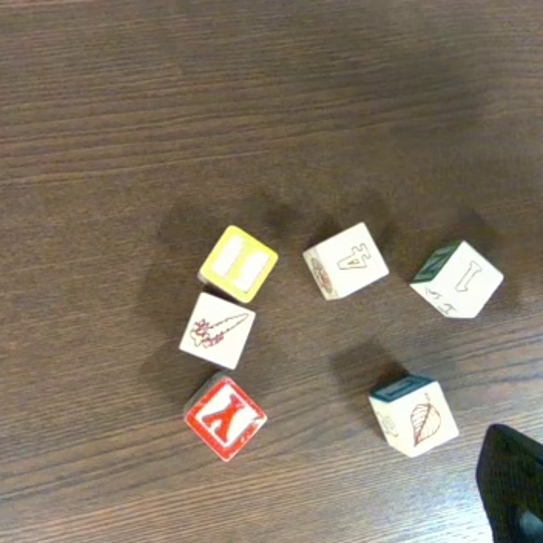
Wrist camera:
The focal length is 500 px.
Question: need width of the yellow-faced cube at (x=241, y=261)
Reply in plain English.
Answer: Width-wise, the yellow-faced cube at (x=241, y=261) comes in at 0.029 meters.

Question: Teleop here, how wide is the red-bordered cube at (x=224, y=415) so I can set the jaws? Reply in plain English.
Answer: The red-bordered cube at (x=224, y=415) has a width of 0.034 meters.

Question: How far is the red drawing at (x=202, y=332) from where the picture was taken? Reply in plain English.
Answer: Seen from the camera, the red drawing at (x=202, y=332) lies at a depth of 0.247 meters.

Question: Camera-to-red-bordered cube at (x=224, y=415) range? Reply in plain English.
Answer: The red-bordered cube at (x=224, y=415) is at a depth of 0.244 meters.

